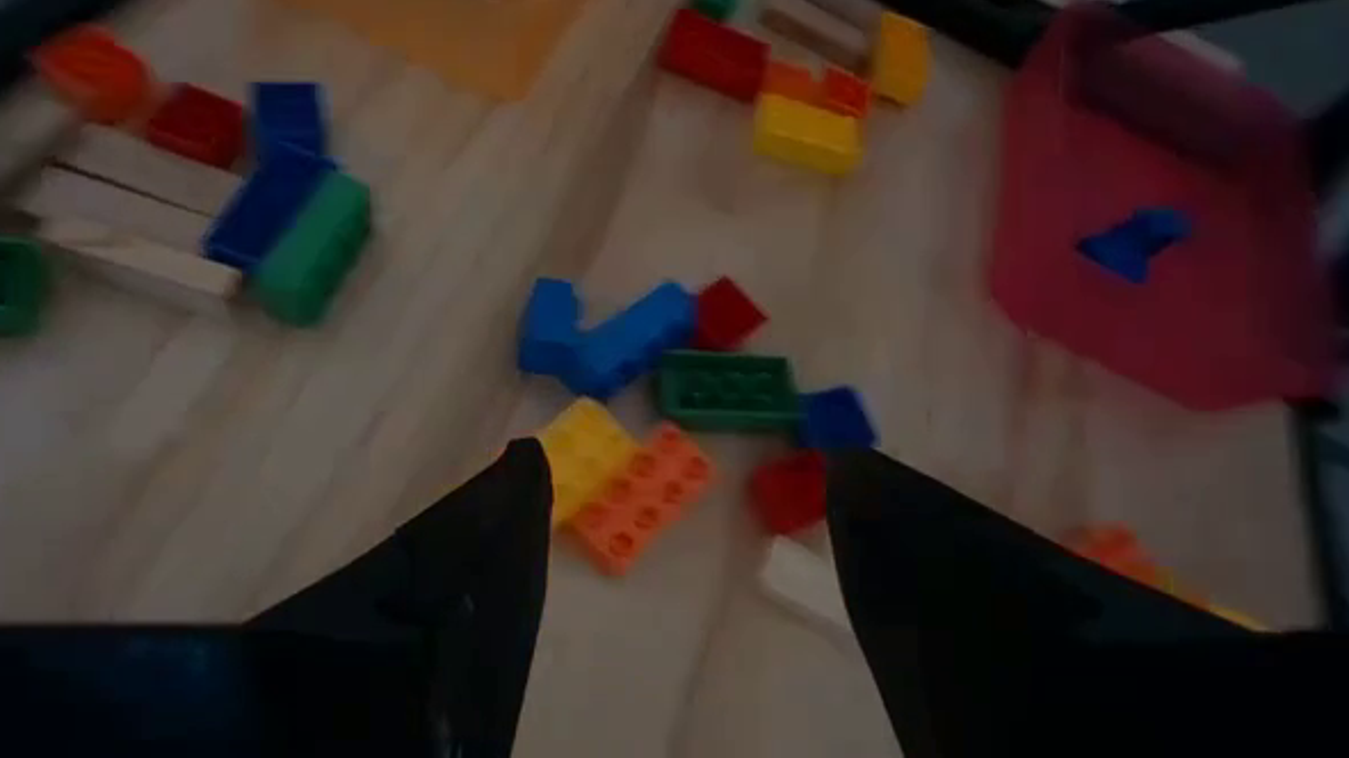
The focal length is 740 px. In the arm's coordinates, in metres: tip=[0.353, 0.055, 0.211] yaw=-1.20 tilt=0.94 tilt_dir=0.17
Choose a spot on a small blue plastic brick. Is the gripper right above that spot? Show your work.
Small blue plastic brick: pixel (551, 311)
Going straight down, the gripper lands at: (515, 688)
Gap right in the picture ≈ -0.002 m
Gap up in the picture ≈ 0.148 m
Picture right, in the arm's axes = (cos(yaw), sin(yaw)) = (cos(-1.20), sin(-1.20)) = (0.362, -0.932)
Picture up, in the arm's axes = (-sin(yaw), cos(yaw)) = (0.932, 0.362)
Move = gap right × picture right + gap up × picture up = -0.002 × (0.362, -0.932) + 0.148 × (0.932, 0.362) = (0.137, 0.055) m
New position = tip + move = (0.353, 0.055) + (0.137, 0.055) = (0.490, 0.110) m
Distance to move = √(0.137² + 0.055²) = 0.148 m
Lined up (within 0.02 m)? 0.148 ≥ 0.02, so no
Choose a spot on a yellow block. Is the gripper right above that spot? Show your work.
Yellow block: pixel (804, 133)
Going straight down, the gripper lands at: (515, 688)
Gap right in the picture ≈ 0.142 m
Gap up in the picture ≈ 0.305 m
Picture right, in the arm's axes = (cos(yaw), sin(yaw)) = (cos(-1.20), sin(-1.20)) = (0.362, -0.932)
Picture up, in the arm's axes = (-sin(yaw), cos(yaw)) = (0.932, 0.362)
Move = gap right × picture right + gap up × picture up = 0.142 × (0.362, -0.932) + 0.305 × (0.932, 0.362) = (0.336, -0.022) m
New position = tip + move = (0.353, 0.055) + (0.336, -0.022) = (0.689, 0.033) m
Distance to move = √(0.336² + (-0.022)²) = 0.337 m
Lined up (within 0.02 m)? 0.337 ≥ 0.02, so no
